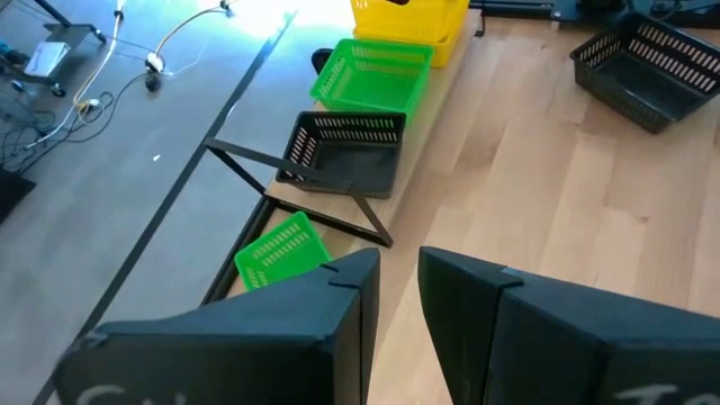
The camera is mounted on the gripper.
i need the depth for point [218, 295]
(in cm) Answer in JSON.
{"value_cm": 51.4}
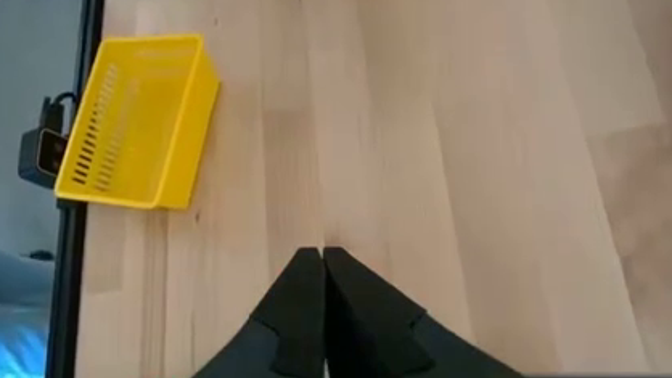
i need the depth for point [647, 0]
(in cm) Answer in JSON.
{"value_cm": 38.2}
